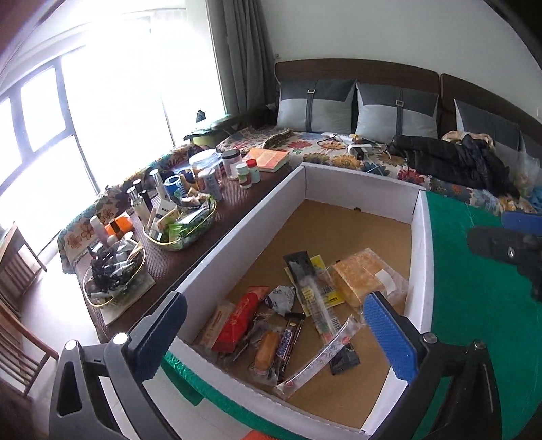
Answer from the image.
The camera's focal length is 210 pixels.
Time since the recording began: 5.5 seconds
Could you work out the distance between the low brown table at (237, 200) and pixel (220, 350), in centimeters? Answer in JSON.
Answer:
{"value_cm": 57.3}
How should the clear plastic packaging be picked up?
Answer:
Gently, by an edge, without crushing it.
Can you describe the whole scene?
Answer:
An open box holding assorted packets sits in a bright room, with dark gripper fingers at the edges of the view. Beside it is a dark wooden surface with baskets, bottles and jars. Behind are grey cushions, patterned fabric and a window with a grey curtain.
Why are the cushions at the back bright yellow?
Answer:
They aren't yellow; they're grey.
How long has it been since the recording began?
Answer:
It has been 5.5 seconds since the recording began.
